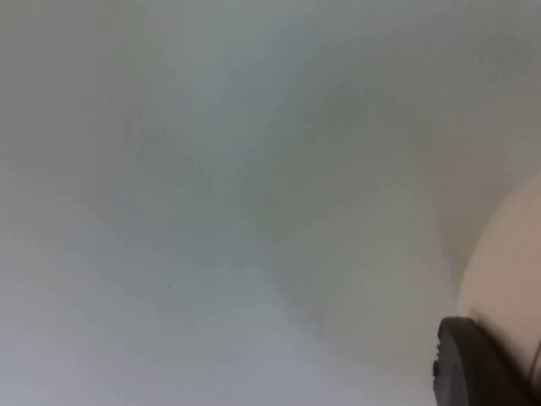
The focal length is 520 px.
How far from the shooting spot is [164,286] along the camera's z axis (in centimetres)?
17.7

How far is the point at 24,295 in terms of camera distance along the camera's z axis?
170 millimetres

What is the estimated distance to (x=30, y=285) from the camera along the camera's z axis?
17.0 centimetres

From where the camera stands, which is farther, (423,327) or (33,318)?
(423,327)

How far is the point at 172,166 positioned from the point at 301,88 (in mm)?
52

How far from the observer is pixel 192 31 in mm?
172

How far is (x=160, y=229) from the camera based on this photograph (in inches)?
6.90

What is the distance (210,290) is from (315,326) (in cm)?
4.0

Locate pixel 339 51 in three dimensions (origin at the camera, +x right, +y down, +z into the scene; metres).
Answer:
(0.023, -0.056, 0.180)

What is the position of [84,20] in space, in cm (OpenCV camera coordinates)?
(-6.0, -6.1, 16.7)

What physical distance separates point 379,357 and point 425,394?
24mm

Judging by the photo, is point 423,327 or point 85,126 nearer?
point 85,126

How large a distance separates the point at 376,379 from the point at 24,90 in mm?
156

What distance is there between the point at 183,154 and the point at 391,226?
7.8 cm

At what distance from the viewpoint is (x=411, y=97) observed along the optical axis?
0.608 feet

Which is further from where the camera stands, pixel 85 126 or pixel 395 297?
pixel 395 297

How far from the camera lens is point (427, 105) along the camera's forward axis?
0.612 ft

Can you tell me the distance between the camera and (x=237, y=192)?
0.585 feet

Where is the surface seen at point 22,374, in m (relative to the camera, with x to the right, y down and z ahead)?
(-0.083, 0.053, 0.172)

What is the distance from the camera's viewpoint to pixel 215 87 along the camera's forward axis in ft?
0.573

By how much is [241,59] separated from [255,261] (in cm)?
6.9
